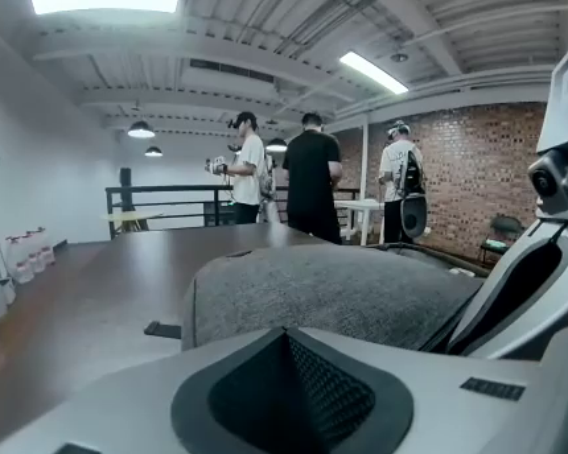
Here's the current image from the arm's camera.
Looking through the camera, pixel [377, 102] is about 310.6 centimetres away.
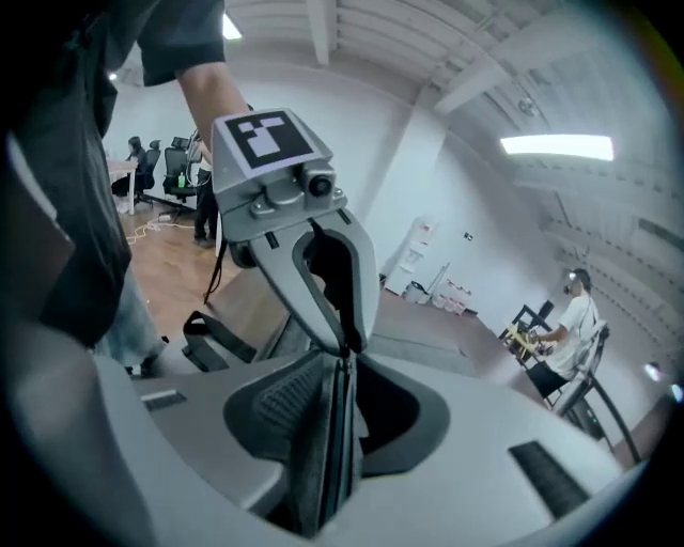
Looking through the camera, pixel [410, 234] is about 226.4 centimetres away.
